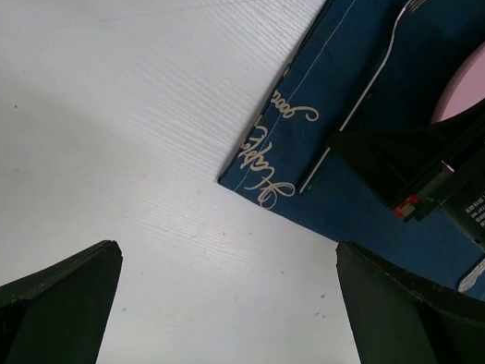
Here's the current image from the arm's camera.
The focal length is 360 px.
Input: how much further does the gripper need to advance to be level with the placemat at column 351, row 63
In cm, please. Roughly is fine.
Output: Approx. 20 cm.
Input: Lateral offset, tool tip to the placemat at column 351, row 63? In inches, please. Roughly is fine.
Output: Right: 4 in.
